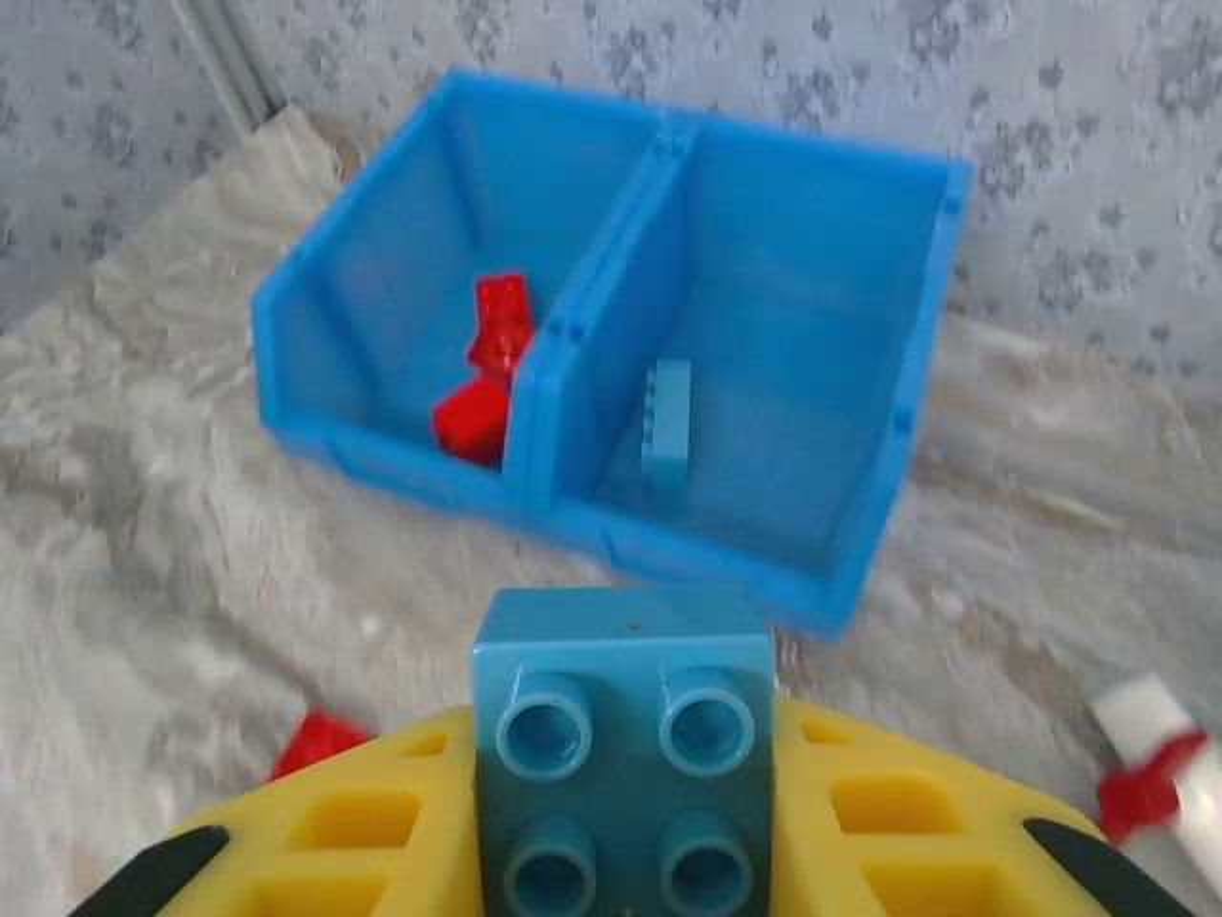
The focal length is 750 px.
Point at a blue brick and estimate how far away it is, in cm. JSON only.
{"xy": [625, 698], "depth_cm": 7.7}
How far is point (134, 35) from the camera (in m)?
0.566
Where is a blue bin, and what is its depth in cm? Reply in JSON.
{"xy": [778, 258], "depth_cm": 45.4}
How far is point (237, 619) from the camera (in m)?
0.386
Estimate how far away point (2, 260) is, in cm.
54.3
